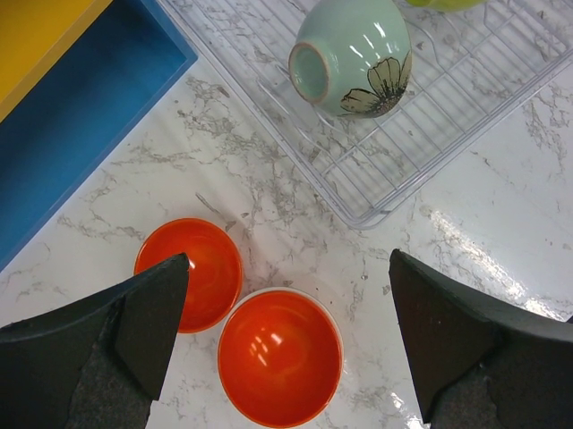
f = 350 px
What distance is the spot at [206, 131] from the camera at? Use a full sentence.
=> Relative to the camera, the spot at [206, 131] sits at a depth of 16.5 inches.
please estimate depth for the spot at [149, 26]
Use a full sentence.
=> The image puts the spot at [149, 26] at a depth of 17.4 inches.
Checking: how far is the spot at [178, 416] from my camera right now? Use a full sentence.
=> The range from the camera to the spot at [178, 416] is 15.1 inches.
